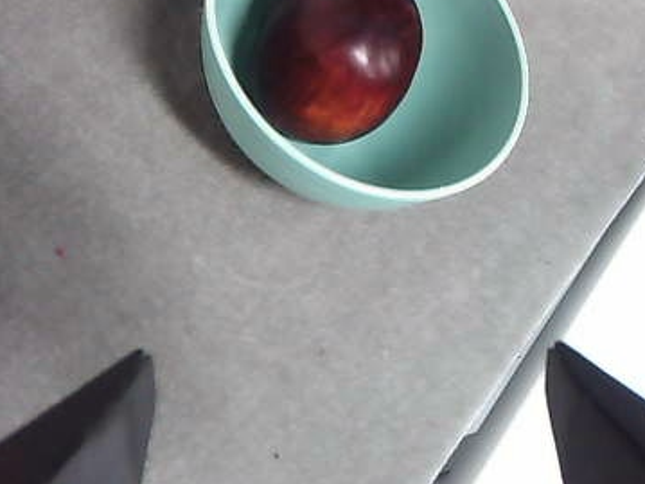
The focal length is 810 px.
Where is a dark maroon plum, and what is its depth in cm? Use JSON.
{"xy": [342, 42], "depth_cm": 26.5}
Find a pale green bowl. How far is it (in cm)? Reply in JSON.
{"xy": [457, 123], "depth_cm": 30.6}
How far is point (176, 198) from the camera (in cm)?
28.8
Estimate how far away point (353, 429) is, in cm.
28.6
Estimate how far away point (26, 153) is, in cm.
27.1
